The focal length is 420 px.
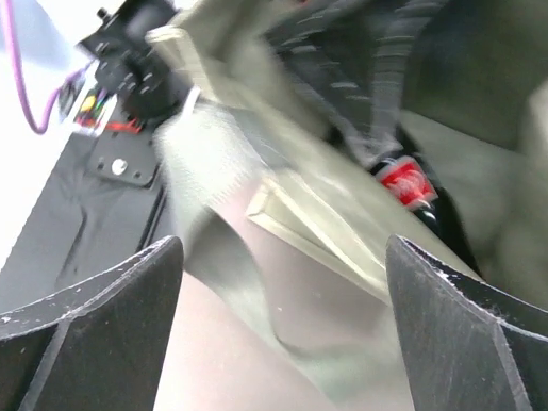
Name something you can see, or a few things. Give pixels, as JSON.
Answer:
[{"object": "loose strap handle", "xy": [221, 252]}]

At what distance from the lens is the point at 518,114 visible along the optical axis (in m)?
0.37

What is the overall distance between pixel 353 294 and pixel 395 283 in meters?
0.28

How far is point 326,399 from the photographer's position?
37.5cm

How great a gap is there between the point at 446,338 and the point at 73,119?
47.6 centimetres

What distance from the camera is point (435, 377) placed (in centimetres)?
10.0

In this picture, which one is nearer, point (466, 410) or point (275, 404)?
point (466, 410)

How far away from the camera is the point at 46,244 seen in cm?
41.5

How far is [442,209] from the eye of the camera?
0.39m

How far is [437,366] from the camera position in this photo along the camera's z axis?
0.324 feet

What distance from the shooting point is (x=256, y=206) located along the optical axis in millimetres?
442

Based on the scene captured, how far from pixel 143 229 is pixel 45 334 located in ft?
1.20

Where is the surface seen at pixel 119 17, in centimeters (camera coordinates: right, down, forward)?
(-12.4, -15.1, 33.3)

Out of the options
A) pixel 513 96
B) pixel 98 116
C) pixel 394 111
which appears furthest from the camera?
pixel 98 116

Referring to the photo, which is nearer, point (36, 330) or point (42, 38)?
point (36, 330)

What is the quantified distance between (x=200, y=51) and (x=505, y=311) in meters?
0.16

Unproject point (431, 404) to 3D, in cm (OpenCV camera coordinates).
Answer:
(3.9, 5.0, 10.3)

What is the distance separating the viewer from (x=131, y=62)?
347 millimetres
